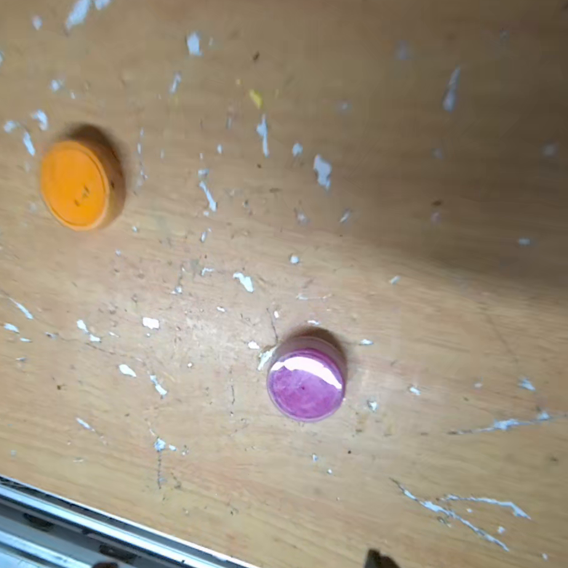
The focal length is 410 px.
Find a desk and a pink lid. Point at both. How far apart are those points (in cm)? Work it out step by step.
Desk: pixel (529, 301), depth ≈ 14.9 cm
Pink lid: pixel (306, 378), depth ≈ 16.9 cm
Gap across the image ≈ 8.1 cm
Depth gap = 16.9 - 14.9 = 2.0 cm
Straight-line distance = √(gap across the image² + depth gap²) = √(8.1² + 2.0²) = 8.3 cm
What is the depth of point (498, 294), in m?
0.150
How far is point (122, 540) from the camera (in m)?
0.273
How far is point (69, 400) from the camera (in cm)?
22.3
